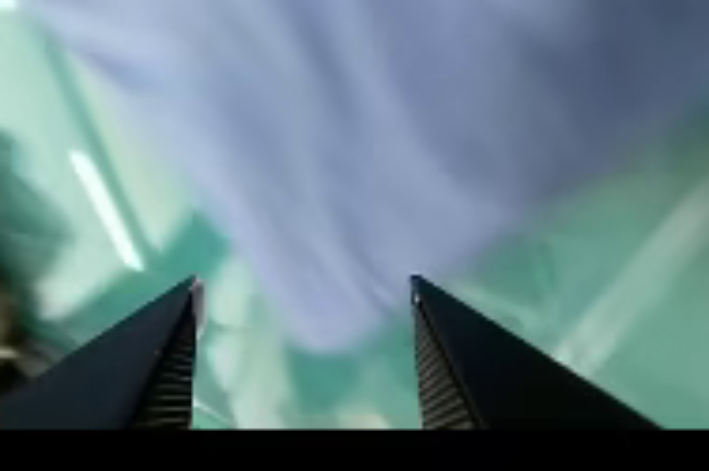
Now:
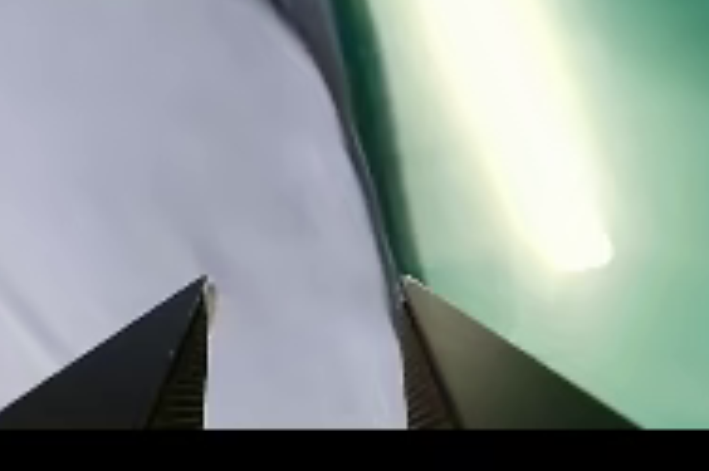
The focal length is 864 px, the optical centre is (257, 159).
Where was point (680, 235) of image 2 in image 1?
out of view
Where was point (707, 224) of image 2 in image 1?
out of view
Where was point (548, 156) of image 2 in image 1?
out of view
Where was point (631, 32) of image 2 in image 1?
out of view
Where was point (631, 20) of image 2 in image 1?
out of view
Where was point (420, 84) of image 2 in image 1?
out of view
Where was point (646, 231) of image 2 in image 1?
out of view
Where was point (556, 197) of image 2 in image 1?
out of view
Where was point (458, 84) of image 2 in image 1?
out of view
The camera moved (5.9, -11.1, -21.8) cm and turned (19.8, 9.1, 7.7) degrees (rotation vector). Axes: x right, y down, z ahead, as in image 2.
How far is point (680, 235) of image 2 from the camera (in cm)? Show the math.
Match in image 1: out of view, so can't triangulate
Estimated depth ≈ 24.0 cm
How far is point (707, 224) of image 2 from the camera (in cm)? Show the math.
Match in image 1: out of view, so can't triangulate
Estimated depth ≈ 23.5 cm
